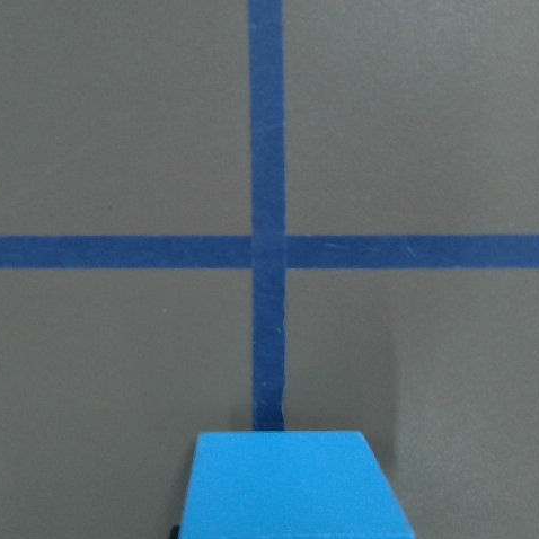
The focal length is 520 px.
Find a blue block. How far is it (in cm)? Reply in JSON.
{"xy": [261, 485], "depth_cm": 12.3}
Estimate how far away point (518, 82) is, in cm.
15.0
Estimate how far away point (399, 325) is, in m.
0.158
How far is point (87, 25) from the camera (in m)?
0.155
